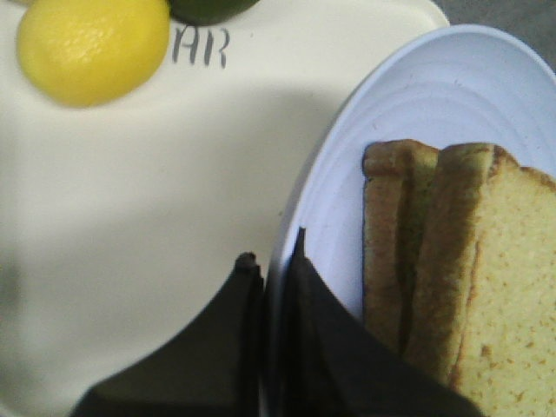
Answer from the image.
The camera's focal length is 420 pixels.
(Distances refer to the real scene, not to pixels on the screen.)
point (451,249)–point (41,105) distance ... 22 cm
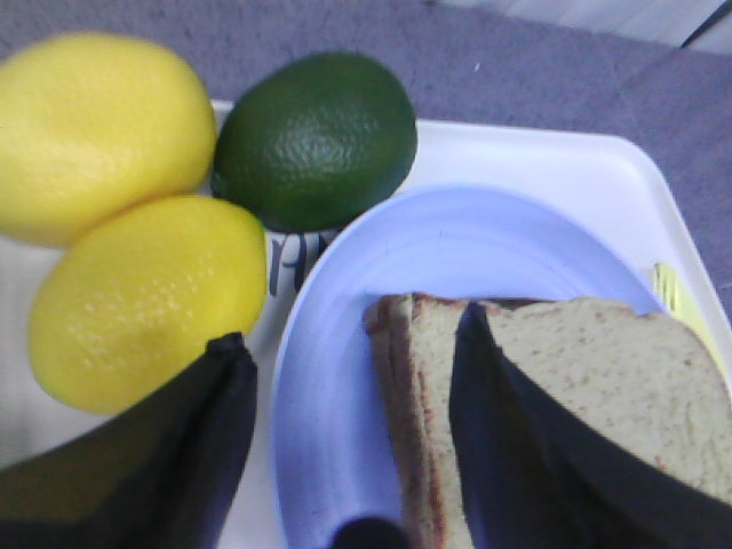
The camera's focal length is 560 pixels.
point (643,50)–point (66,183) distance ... 47 cm
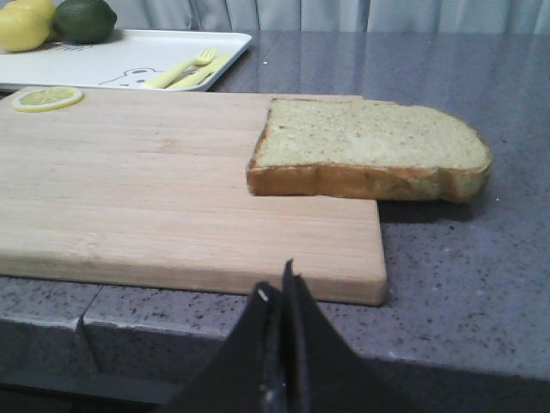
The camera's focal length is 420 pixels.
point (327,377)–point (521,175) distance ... 28 cm
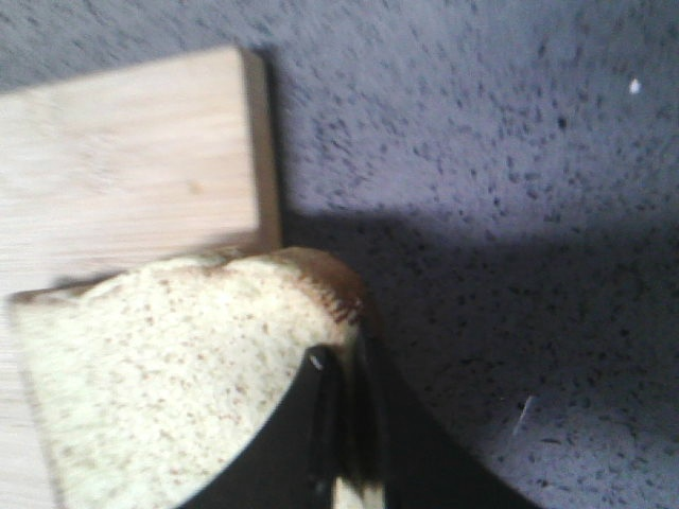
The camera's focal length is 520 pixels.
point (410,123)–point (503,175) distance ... 3 cm
